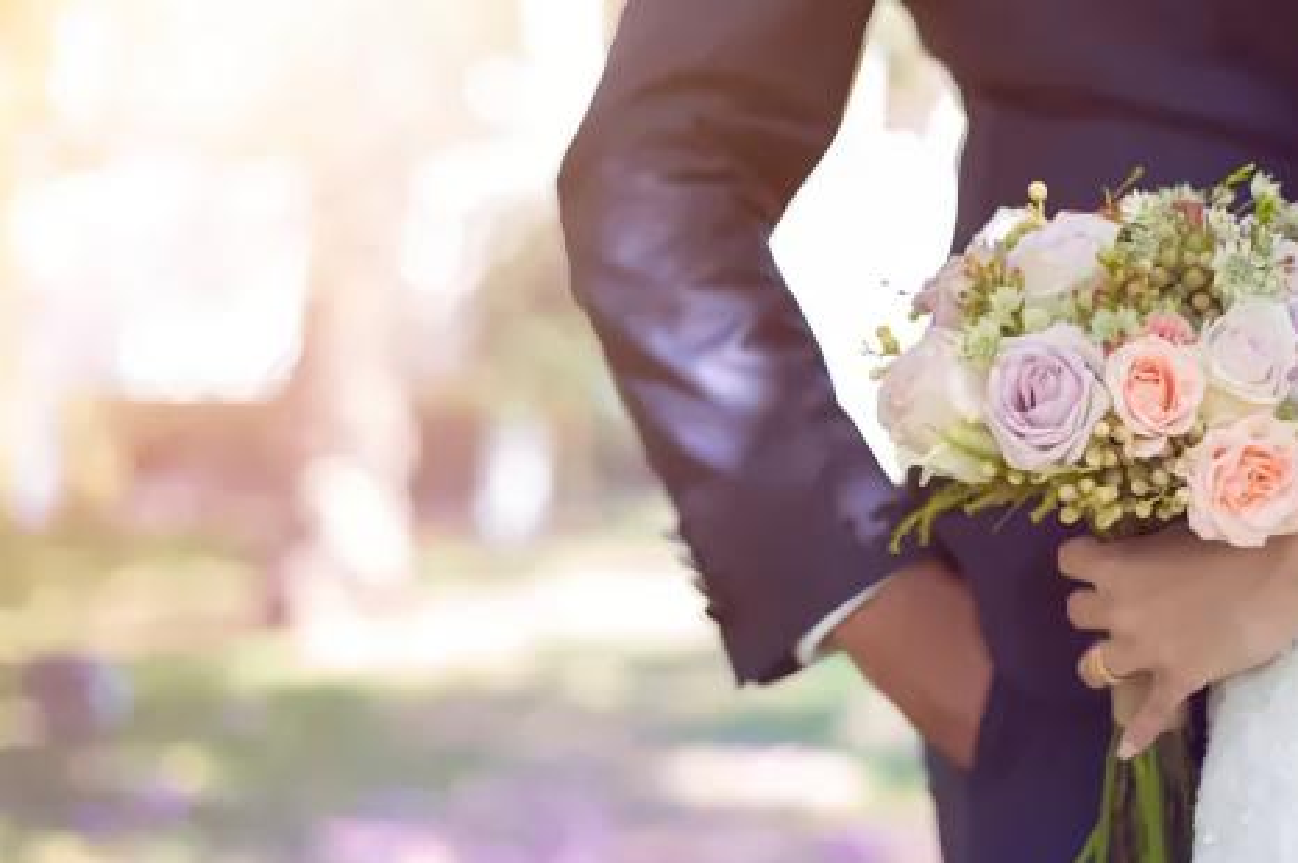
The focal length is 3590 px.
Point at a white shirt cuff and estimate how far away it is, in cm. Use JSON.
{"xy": [831, 624], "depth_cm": 182.0}
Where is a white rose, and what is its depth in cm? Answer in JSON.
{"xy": [934, 407], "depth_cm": 155.4}
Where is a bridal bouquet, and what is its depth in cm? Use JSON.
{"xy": [1129, 407], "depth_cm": 149.0}
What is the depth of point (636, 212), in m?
1.86
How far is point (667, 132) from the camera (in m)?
1.85
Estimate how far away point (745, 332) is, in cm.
186.0
